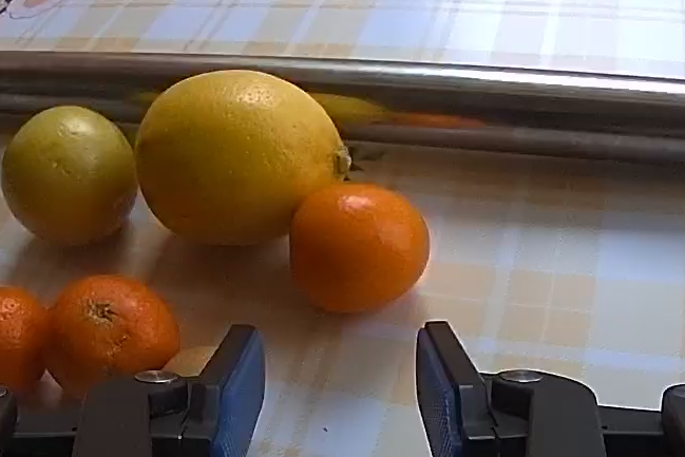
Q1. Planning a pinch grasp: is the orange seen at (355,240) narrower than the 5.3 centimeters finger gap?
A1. yes

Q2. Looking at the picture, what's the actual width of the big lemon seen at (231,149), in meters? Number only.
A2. 0.058

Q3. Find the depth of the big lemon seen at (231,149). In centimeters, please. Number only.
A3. 21.9

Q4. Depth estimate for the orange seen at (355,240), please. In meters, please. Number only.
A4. 0.207

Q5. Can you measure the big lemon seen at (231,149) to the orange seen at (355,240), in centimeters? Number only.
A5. 4.4

